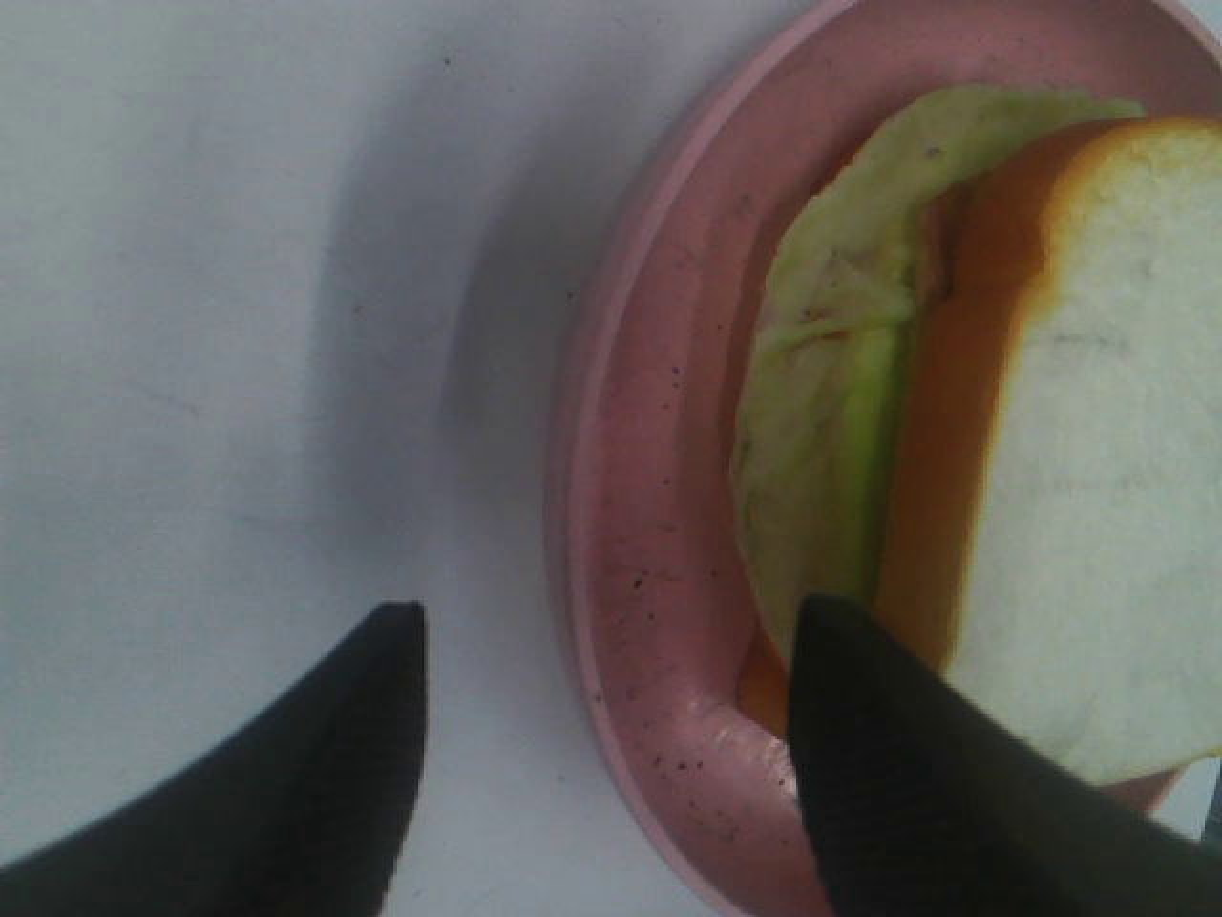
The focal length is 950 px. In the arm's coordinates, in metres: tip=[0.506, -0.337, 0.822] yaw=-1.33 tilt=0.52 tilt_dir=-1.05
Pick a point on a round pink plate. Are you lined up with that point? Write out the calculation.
Round pink plate: pixel (650, 478)
Spot straight below the gripper: (436, 521)
Offset right in the image: about 0.040 m
Offset up in the image: about 0.006 m
Image right, in the arm's axes = (cos(yaw), sin(yaw)) = (cos(-1.33), sin(-1.33)) = (0.238, -0.971)
Image up, in the arm's axes = (-sin(yaw), cos(yaw)) = (0.971, 0.238)
Move = offset right * image right + offset up * image up = 0.040 * (0.238, -0.971) + 0.006 * (0.971, 0.238) = (0.015, -0.037) m
Goal = tip + move = (0.506, -0.337) + (0.015, -0.037) = (0.521, -0.374) m
Length of the move = sqrt(0.015^2 + (-0.037)^2) = 0.040 m
Lined up (within 0.02 m)? 0.040 >= 0.02, so no
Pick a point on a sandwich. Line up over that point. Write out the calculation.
Sandwich: pixel (1011, 459)
Spot straight below the gripper: (436, 521)
Offset right in the image: about 0.081 m
Offset up in the image: about 0.016 m
Image right, in the arm's axes = (cos(yaw), sin(yaw)) = (cos(-1.33), sin(-1.33)) = (0.238, -0.971)
Image up, in the arm's axes = (-sin(yaw), cos(yaw)) = (0.971, 0.238)
Move = offset right * image right + offset up * image up = 0.081 * (0.238, -0.971) + 0.016 * (0.971, 0.238) = (0.035, -0.075) m
Goal = tip + move = (0.506, -0.337) + (0.035, -0.075) = (0.541, -0.412) m
Length of the move = sqrt(0.035^2 + (-0.075)^2) = 0.083 m
Lined up before moving (within 0.02 m)? 0.083 >= 0.02, so no
